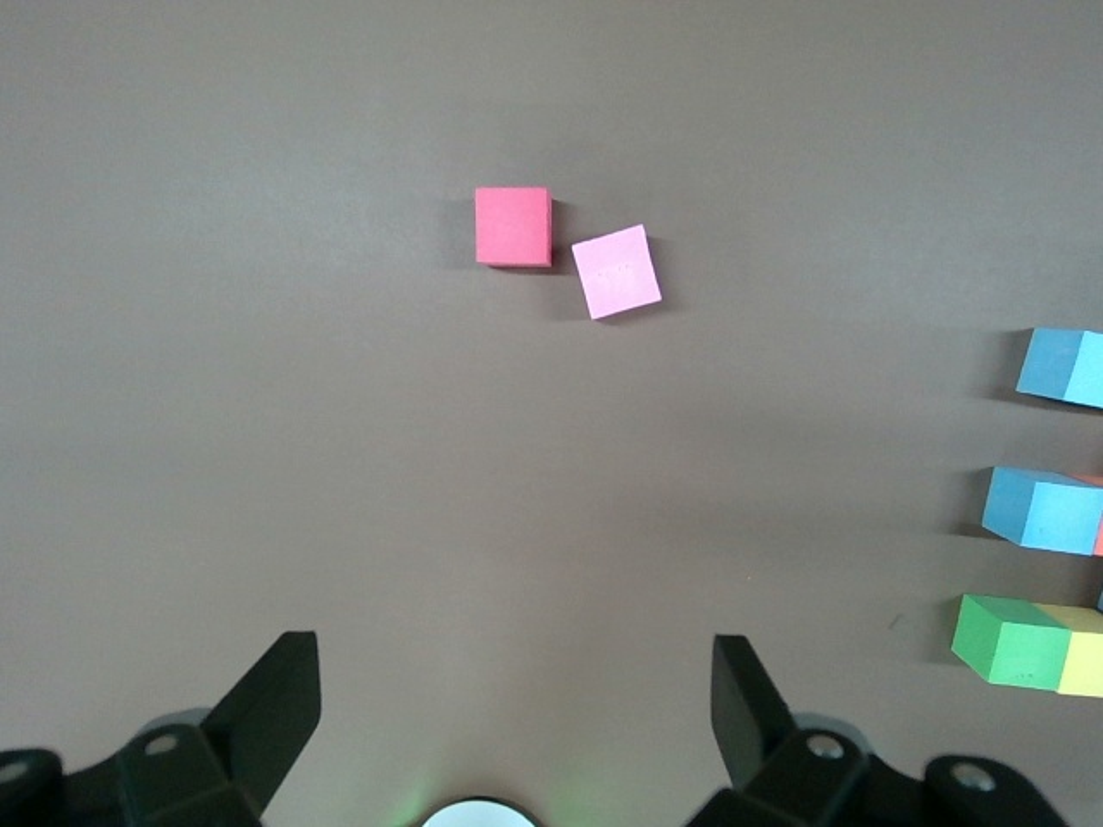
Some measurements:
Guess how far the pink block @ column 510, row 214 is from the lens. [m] 0.543 m
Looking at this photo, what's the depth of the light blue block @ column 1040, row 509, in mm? 566 mm
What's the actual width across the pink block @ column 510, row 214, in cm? 6.1 cm
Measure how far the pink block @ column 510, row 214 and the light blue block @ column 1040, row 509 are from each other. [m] 0.513 m
